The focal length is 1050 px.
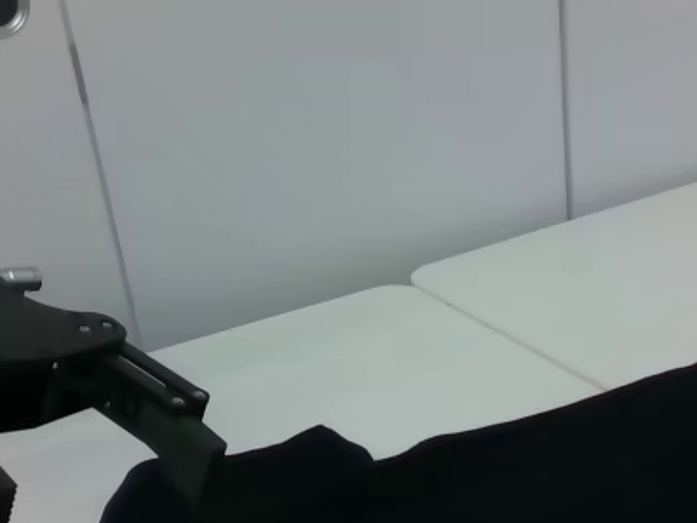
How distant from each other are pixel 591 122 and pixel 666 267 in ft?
0.605

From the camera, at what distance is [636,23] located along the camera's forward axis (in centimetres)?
92.7

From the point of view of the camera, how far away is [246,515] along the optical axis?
0.554 metres

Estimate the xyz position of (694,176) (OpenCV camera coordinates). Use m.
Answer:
(0.318, -0.077, 1.001)

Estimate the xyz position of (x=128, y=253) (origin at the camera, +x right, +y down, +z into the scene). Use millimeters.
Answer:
(-174, -6, 825)

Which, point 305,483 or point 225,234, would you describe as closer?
point 305,483

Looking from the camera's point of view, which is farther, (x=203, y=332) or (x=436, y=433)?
(x=203, y=332)

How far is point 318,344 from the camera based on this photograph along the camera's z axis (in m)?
0.763

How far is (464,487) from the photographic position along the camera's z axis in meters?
0.555

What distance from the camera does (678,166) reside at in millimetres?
992

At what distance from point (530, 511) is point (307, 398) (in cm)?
19.9

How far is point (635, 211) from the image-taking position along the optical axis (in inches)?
36.93

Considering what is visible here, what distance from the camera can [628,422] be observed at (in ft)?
1.954

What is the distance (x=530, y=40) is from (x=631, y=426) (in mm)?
408

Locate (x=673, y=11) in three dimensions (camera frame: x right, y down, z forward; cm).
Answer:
(27.7, -21.4, 93.8)

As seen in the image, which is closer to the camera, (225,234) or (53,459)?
(53,459)

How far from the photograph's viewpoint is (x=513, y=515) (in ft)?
1.719

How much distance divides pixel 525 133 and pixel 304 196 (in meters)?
0.203

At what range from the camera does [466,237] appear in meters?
0.928

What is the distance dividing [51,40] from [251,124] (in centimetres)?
16.3

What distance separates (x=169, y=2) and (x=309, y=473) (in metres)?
0.379
